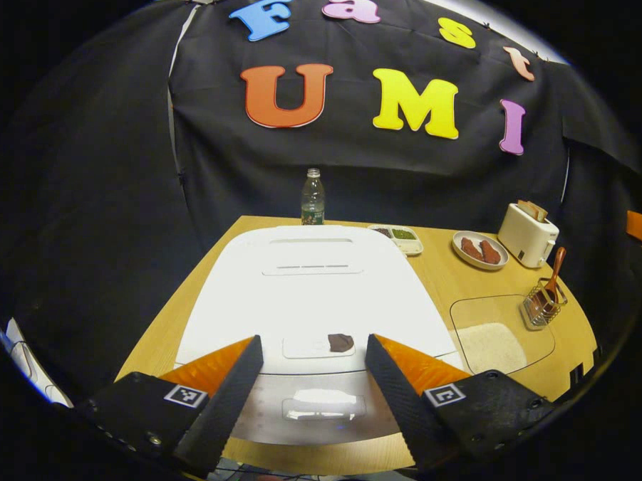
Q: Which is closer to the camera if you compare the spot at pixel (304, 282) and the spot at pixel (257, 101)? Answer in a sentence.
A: The spot at pixel (304, 282) is closest.
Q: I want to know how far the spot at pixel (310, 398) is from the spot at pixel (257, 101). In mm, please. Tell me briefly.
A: Looks like 841 millimetres.
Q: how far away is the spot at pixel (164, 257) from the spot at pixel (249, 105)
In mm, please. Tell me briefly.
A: Around 689 millimetres.
